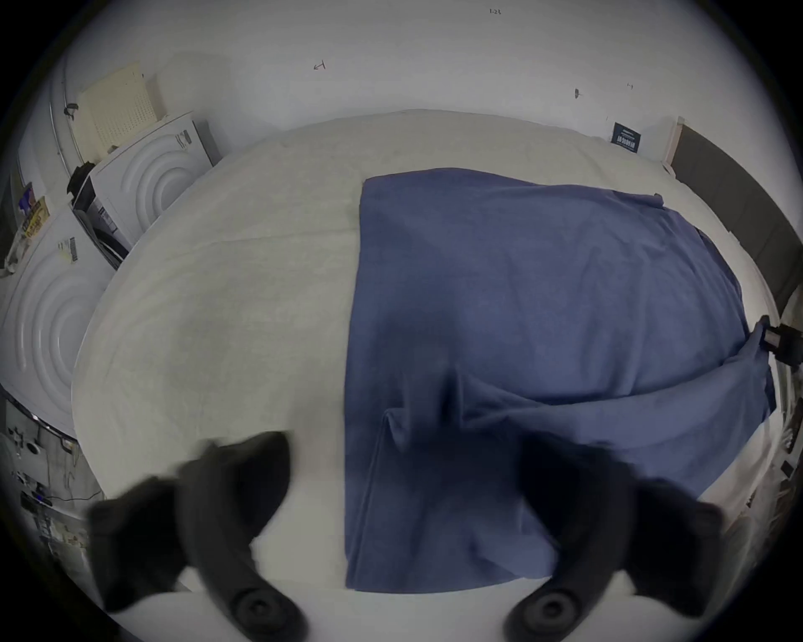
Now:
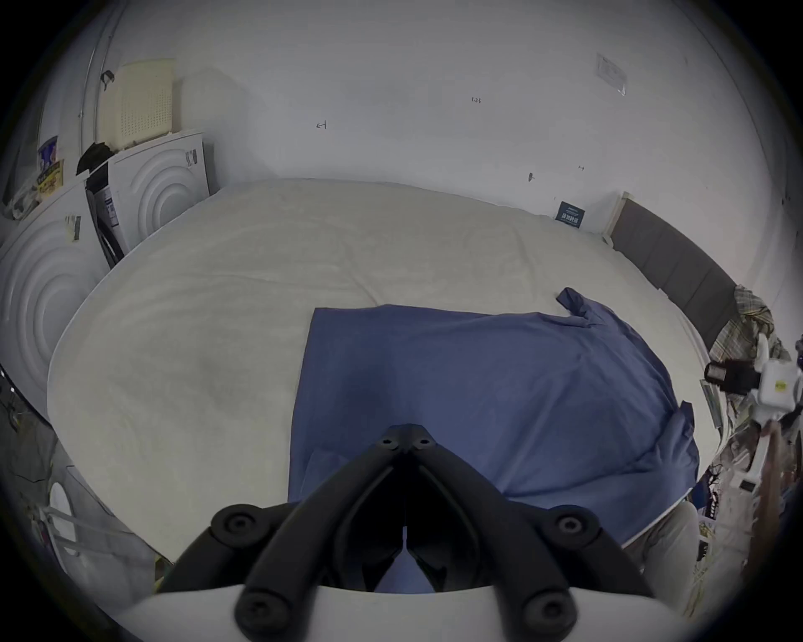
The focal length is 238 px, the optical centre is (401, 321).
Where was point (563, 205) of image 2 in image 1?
[617, 126]
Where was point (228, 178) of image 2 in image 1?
[229, 146]
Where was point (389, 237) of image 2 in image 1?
[425, 154]
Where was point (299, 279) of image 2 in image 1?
[298, 226]
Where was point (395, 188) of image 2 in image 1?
[421, 113]
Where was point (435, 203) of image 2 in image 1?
[474, 121]
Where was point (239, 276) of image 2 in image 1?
[224, 240]
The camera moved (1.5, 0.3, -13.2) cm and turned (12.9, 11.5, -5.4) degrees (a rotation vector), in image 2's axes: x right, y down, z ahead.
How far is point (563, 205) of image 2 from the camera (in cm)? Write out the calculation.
In image 1: (617, 126)
Lens distortion: too large to triangulate
Estimated depth ≈ 95.2 cm
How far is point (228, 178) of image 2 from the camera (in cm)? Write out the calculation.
In image 1: (229, 146)
Lens distortion: too large to triangulate
Estimated depth ≈ 88.7 cm
